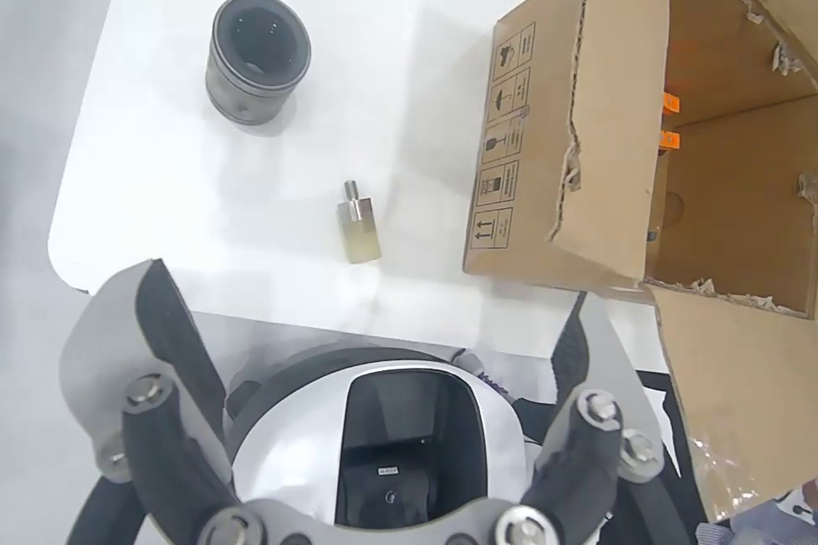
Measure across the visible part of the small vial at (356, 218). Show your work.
Actual size ~ 6.2 cm
Endpoints: (349, 180), (364, 262)
Size in the image = sqrt((364 - 349)**2 + (262 - 180)**2) = 83 px
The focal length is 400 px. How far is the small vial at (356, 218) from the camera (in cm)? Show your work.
Depth = focal length * actual size / size in the image = 400 * 6.2 / 83 = 29.9 cm
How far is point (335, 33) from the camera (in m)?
0.298
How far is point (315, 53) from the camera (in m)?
0.292
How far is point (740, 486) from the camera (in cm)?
18.8
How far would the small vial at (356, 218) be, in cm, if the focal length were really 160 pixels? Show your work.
Depth = focal length * actual size / size in the image = 160 * 6.2 / 83 = 12.0 cm
